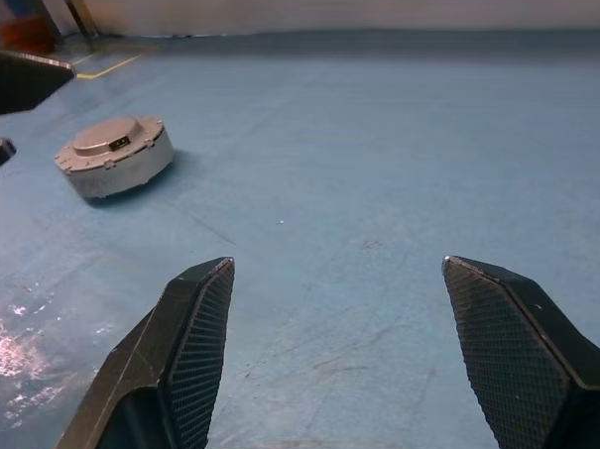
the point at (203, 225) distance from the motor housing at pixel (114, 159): 100mm
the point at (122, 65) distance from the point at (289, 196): 629mm
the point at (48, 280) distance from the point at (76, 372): 96mm
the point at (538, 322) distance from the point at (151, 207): 310mm
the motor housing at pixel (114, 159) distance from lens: 319mm
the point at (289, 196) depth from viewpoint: 306mm
